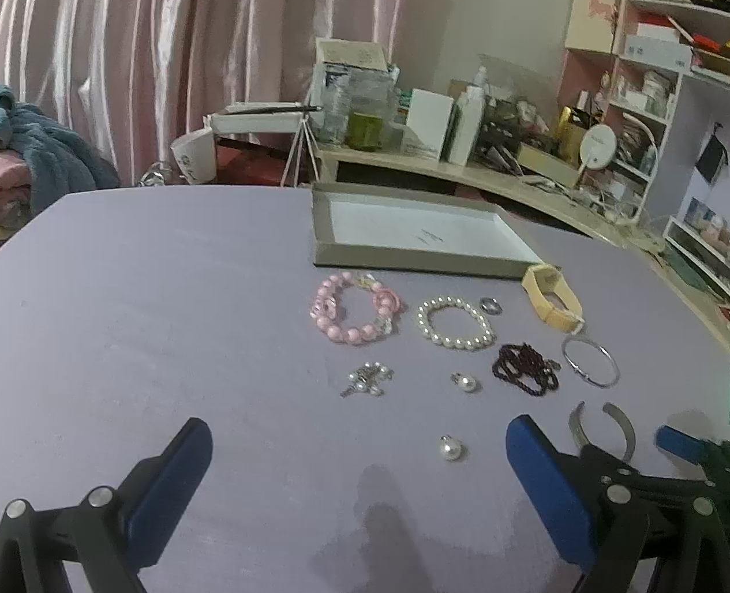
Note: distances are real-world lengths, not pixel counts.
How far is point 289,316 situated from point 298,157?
57.6 cm

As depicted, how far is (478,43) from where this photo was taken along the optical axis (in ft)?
3.214

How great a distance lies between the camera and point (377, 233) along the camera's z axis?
0.427 meters

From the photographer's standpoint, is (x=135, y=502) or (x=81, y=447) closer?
(x=135, y=502)

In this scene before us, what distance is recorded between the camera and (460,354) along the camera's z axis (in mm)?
274

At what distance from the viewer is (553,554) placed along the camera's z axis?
0.469ft

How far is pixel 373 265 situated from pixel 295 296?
9.1cm

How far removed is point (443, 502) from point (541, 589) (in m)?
0.083

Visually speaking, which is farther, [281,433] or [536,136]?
[536,136]

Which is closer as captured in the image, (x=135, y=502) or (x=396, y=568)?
(x=135, y=502)

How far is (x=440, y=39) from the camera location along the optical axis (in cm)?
96.5

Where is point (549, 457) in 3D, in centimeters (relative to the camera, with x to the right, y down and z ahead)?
(5.0, 4.3, 7.9)

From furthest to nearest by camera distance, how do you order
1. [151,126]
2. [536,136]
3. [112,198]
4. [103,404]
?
[536,136] → [151,126] → [112,198] → [103,404]

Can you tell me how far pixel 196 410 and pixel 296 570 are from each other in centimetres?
11.4

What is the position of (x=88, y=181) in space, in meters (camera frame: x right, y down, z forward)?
(-0.855, -0.380, 0.814)

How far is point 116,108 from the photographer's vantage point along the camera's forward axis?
82.1cm

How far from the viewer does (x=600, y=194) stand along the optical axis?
95.3 cm

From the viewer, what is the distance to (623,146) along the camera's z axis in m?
0.860

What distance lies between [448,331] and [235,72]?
1.068m

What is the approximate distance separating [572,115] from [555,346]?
124.3 centimetres

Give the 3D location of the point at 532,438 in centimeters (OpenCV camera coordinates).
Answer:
(5.0, 4.1, 9.0)

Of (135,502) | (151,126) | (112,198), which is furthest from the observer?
(151,126)

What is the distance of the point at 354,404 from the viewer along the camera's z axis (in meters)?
0.220
